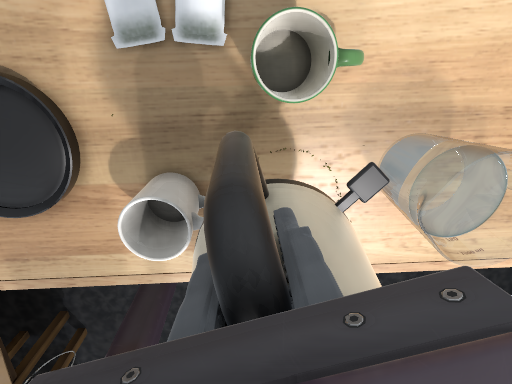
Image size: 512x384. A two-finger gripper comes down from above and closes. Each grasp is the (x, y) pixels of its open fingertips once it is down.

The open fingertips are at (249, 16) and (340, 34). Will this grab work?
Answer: Yes

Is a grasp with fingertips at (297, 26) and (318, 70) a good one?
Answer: No

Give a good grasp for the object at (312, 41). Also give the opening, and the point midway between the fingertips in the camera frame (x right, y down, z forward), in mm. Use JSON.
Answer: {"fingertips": [[289, 1], [325, 91]], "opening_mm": 90, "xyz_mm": [52, -141, 295]}

